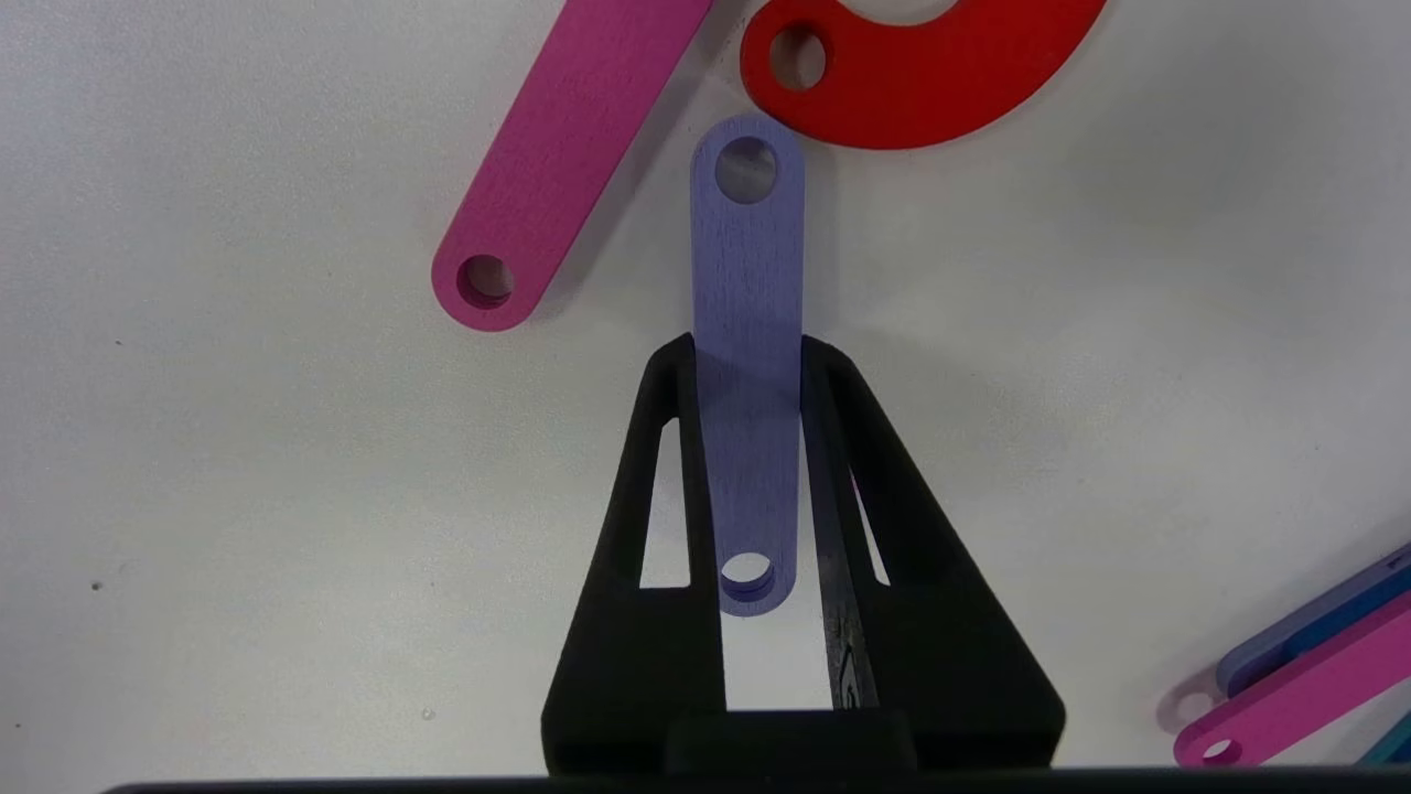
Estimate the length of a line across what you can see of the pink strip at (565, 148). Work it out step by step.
Actual size: about 1.8 cm
Edge pixels: (509, 116), (610, 175)
Apparent size = sqrt((610 - 509)^2 + (175 - 116)^2) = 117 px
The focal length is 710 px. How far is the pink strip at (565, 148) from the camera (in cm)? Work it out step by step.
Depth = focal length * actual size / apparent size = 710 * 1.8 / 117 = 10.9 cm
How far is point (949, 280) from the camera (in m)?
0.130
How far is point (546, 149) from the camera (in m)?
0.111
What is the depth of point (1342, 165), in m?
0.127
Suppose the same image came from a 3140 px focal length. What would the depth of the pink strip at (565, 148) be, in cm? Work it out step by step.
Depth = focal length * actual size / apparent size = 3140 * 1.8 / 117 = 48.3 cm
